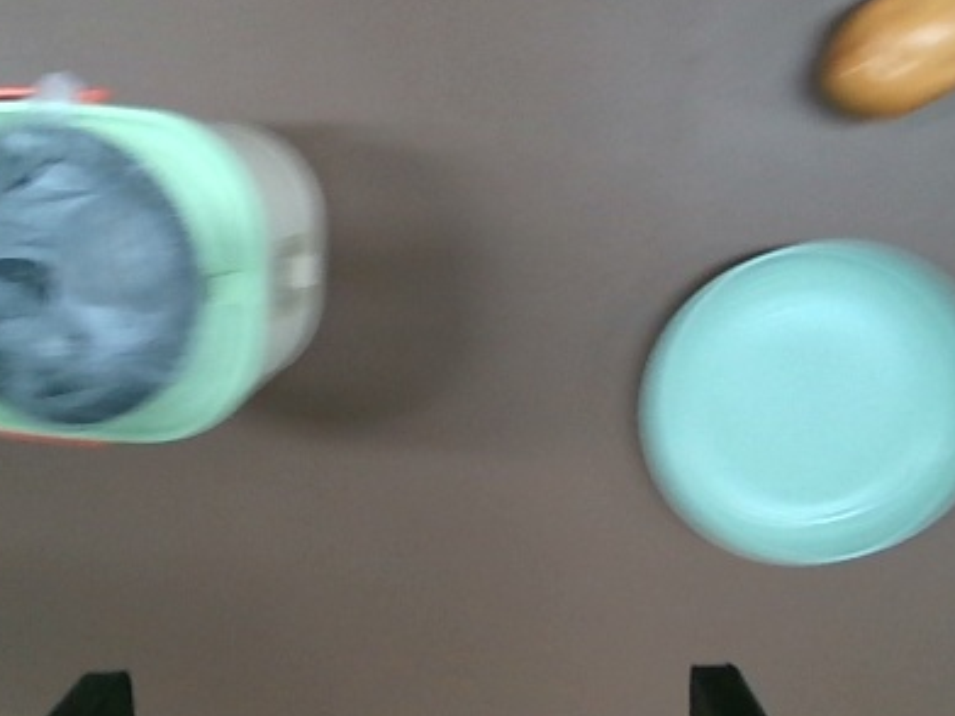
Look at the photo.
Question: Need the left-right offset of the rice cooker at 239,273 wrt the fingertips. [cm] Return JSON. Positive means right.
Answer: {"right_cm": -10.5}

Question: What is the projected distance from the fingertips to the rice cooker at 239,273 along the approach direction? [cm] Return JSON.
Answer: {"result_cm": 29.2}

